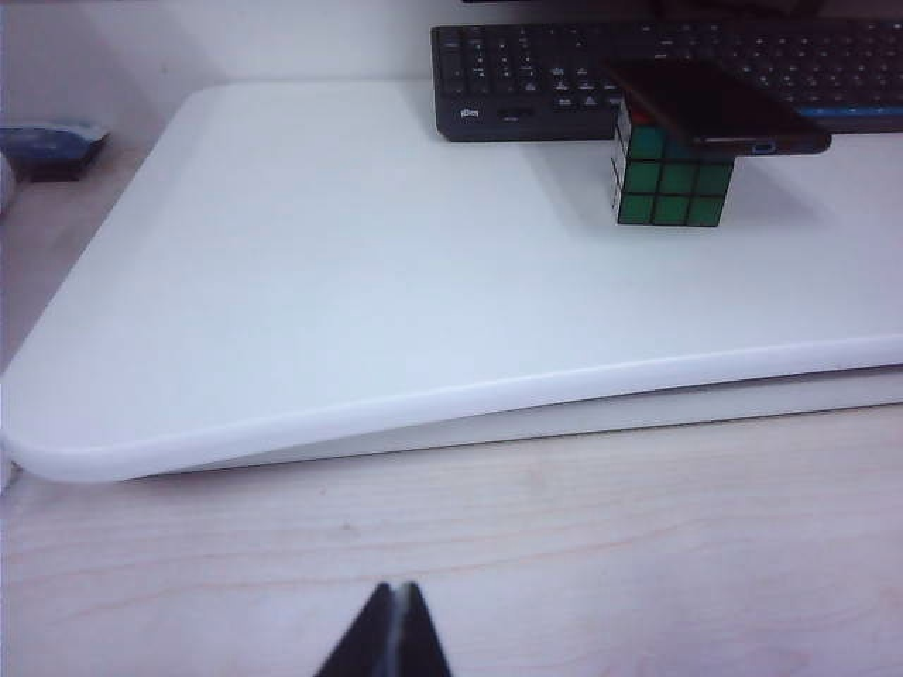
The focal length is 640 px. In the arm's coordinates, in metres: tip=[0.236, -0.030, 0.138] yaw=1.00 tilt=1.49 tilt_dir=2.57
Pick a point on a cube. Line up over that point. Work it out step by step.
Cube: at (666, 184)
Spot straight below the gripper: below the picture
Offset right in the picture ≈ 0.122 m
Offset up in the picture ≈ 0.293 m
Picture right, in the arm's axes = (cos(yaw), sin(yaw)) = (cos(1.00), sin(1.00)) = (0.540, 0.841)
Picture up, in the arm's axes = (-sin(yaw), cos(yaw)) = (-0.841, 0.540)
Move = offset right · picture right + offset up · picture up = 0.122 · (0.540, 0.841) + 0.293 · (-0.841, 0.540) = (-0.181, 0.261) m
Target = tip + move = (0.236, -0.030) + (-0.181, 0.261) = (0.055, 0.231) m
Length of the move = √((-0.181)² + 0.261²) = 0.318 m
Already lined up (within 0.02 m)? 0.318 ≥ 0.02, so no
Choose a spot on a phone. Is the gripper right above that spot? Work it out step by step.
Phone: at (716, 113)
Spot straight below the gripper: below the picture
Offset right in the picture ≈ 0.137 m
Offset up in the picture ≈ 0.284 m
Picture right, in the arm's axes = (cos(yaw), sin(yaw)) = (cos(1.00), sin(1.00)) = (0.540, 0.841)
Picture up, in the arm's axes = (-sin(yaw), cos(yaw)) = (-0.841, 0.540)
Move = offset right · picture right + offset up · picture up = 0.137 · (0.540, 0.841) + 0.284 · (-0.841, 0.540) = (-0.165, 0.269) m
Target = tip + move = (0.236, -0.030) + (-0.165, 0.269) = (0.071, 0.239) m
Length of the move = √((-0.165)² + 0.269²) = 0.316 m
Lined up (within 0.02 m)? 0.316 ≥ 0.02, so no
